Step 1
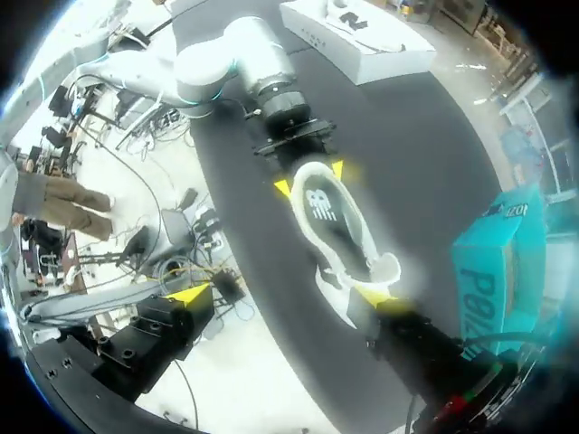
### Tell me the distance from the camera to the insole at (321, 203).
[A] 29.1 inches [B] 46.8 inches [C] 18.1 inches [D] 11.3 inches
D

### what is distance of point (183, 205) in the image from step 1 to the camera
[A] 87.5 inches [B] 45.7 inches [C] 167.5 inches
B

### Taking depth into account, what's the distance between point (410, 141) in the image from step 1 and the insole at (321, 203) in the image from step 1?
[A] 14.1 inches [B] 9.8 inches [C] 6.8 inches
B

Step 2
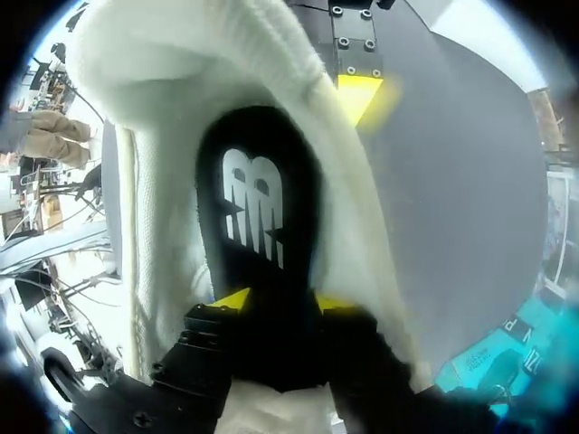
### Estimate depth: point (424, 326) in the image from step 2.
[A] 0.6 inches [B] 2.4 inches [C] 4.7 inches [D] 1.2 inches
C

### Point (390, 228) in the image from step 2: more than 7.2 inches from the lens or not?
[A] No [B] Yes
A

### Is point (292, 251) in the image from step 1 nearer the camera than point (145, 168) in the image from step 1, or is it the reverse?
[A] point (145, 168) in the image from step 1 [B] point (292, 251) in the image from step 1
B

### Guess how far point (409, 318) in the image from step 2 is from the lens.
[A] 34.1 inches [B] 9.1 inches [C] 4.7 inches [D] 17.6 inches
C

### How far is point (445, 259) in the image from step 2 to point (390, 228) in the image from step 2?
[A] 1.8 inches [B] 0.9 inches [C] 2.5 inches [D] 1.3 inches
C

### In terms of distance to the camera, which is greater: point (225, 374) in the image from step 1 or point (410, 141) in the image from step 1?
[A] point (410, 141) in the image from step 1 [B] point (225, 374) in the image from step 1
B

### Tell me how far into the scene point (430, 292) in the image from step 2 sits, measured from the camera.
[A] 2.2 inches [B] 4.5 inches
B

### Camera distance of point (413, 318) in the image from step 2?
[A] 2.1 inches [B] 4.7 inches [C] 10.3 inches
B

